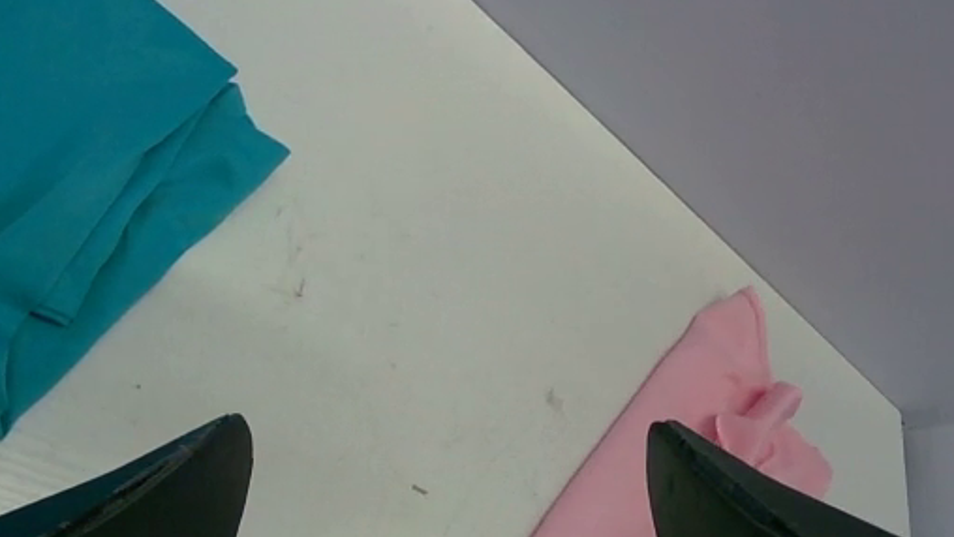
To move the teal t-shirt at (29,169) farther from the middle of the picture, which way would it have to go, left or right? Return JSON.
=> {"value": "left"}
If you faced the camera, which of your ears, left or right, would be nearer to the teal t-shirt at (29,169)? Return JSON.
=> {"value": "right"}
